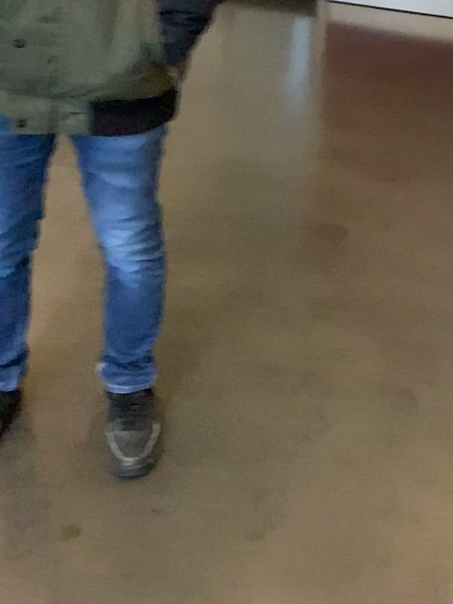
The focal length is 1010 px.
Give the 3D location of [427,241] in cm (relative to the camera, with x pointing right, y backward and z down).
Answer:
(58, -285, -17)

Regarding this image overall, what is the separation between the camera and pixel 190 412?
7.35 ft

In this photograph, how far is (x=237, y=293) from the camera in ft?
8.60

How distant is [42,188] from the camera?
2840 millimetres

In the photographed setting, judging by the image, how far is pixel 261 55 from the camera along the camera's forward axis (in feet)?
13.3

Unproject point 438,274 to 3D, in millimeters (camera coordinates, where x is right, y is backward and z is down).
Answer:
(572, -2708, -74)

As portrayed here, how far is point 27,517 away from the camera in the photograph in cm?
197

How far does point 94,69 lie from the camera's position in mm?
1529

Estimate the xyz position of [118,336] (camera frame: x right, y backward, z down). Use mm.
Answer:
(-218, -2075, 69)

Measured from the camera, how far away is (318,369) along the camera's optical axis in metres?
2.36

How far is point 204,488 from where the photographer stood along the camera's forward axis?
2041 mm

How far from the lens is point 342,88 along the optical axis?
3800 millimetres
